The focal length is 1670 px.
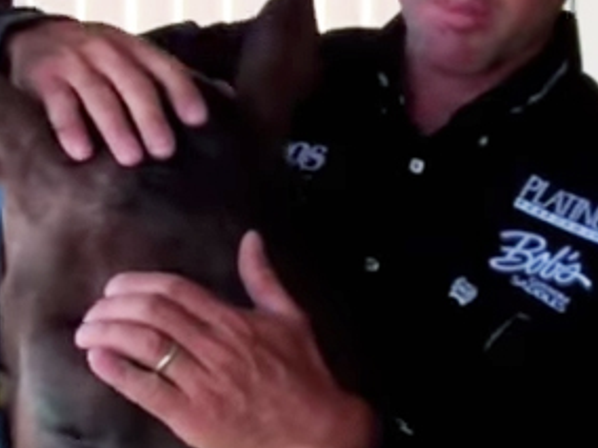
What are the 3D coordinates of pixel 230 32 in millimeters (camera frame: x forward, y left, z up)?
(1818, 75, 210)

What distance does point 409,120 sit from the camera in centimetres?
182

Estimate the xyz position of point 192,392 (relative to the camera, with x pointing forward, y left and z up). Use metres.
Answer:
(1.17, 0.07, -0.12)

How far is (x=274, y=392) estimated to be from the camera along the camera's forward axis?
119 centimetres

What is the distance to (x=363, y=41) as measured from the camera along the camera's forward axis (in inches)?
73.7

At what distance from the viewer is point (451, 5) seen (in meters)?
1.74

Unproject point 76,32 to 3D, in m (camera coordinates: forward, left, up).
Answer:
(1.42, 0.19, 0.17)

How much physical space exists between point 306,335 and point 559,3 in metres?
0.71

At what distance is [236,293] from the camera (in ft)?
4.07

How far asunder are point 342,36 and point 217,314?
77cm

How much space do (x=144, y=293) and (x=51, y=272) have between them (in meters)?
0.15

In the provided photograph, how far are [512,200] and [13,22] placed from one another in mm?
578

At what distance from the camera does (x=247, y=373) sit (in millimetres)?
1177

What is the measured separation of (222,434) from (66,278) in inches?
7.9

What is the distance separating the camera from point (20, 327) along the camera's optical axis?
132 centimetres

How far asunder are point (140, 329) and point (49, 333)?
138 mm

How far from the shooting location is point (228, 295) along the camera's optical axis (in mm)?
1238

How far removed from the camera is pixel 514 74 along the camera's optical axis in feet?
5.93
